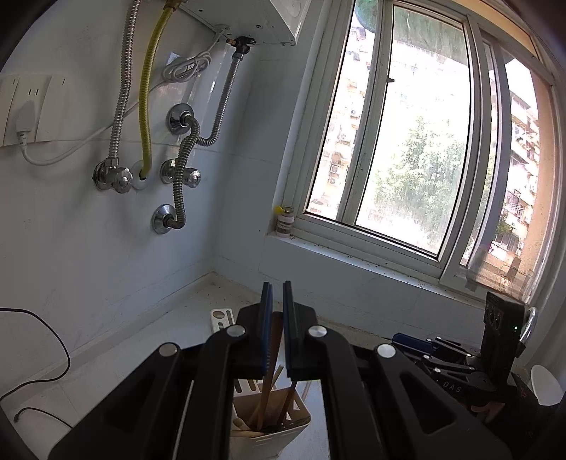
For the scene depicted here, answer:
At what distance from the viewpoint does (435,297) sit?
1.482 feet

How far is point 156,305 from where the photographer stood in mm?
454

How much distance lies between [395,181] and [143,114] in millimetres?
617

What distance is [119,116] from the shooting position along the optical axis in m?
0.208

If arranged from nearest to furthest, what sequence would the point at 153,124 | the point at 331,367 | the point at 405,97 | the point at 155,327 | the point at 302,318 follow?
the point at 331,367, the point at 302,318, the point at 153,124, the point at 155,327, the point at 405,97

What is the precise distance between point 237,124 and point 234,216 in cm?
25.9

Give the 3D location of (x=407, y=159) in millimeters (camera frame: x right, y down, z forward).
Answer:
(367, -225, 517)

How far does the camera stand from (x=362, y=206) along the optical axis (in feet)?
1.962

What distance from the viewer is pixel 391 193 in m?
0.558

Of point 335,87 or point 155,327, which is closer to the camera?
point 155,327

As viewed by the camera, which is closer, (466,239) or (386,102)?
(466,239)

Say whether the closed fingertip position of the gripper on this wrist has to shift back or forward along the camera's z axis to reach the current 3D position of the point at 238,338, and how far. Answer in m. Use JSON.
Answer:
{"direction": "back", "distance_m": 0.056}

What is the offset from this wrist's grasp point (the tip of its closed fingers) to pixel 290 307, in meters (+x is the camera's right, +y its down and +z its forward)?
(0.005, -0.003, -0.034)

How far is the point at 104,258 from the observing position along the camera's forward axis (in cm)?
29.0

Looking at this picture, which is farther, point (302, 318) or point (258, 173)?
point (258, 173)

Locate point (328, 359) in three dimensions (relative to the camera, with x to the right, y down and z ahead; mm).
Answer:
(17, 42, 65)

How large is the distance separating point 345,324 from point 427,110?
680 mm

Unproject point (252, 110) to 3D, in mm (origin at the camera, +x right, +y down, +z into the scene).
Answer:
(-74, -344, 515)

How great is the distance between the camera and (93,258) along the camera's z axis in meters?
0.268

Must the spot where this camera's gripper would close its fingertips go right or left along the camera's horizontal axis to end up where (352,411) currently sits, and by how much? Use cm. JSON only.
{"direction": "right", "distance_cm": 2.0}

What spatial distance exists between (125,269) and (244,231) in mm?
339

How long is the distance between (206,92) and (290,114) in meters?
0.218

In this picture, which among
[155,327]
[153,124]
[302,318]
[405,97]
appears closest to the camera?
[302,318]

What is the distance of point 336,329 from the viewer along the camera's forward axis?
55.1 centimetres

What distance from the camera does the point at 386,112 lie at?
504 mm

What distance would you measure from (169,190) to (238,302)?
14.89 inches

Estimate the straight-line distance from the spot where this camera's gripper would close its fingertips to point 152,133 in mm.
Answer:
358
